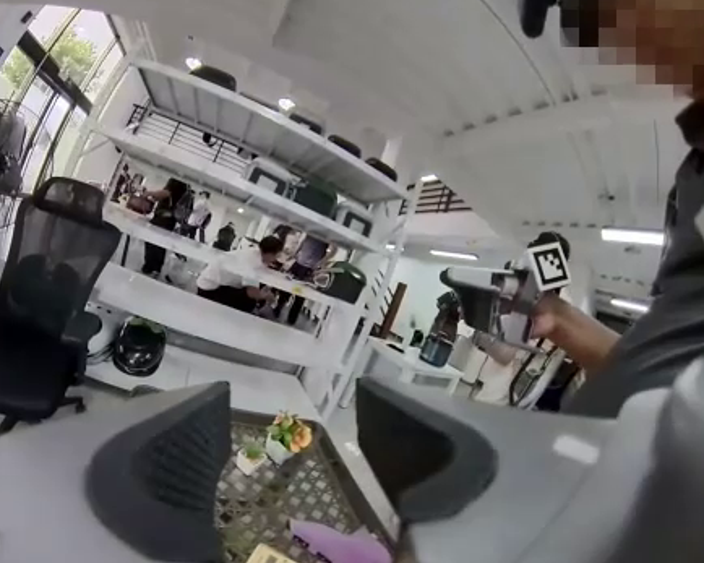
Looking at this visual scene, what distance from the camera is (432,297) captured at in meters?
5.464

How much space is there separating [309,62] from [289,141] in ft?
3.175

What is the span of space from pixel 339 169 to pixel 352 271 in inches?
27.05

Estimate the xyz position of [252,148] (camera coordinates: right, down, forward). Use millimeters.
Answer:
(-701, -998, 1546)

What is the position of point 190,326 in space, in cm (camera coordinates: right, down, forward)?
(-82.6, 25.6, 108.1)

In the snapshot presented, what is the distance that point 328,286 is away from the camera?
59.78 inches

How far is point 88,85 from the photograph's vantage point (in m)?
2.196

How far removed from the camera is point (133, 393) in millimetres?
458

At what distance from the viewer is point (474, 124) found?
198.3 cm

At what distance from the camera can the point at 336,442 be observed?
1.717m

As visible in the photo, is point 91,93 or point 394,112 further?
point 91,93

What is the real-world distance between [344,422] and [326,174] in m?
2.082

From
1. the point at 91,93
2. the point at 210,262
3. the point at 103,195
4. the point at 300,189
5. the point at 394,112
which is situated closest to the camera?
the point at 103,195

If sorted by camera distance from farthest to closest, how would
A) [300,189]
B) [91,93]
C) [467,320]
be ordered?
[91,93]
[300,189]
[467,320]

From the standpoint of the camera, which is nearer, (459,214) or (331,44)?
(331,44)

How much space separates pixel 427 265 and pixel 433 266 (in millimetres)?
171

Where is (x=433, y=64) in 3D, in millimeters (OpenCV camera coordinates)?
(712, -1583, 1465)

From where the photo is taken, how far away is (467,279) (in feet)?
1.225

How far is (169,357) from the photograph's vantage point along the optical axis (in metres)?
1.336

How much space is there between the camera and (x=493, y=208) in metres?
3.159

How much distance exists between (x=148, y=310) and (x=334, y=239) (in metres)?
1.384

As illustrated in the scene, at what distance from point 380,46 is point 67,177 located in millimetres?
2155

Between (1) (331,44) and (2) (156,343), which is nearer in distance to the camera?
(2) (156,343)
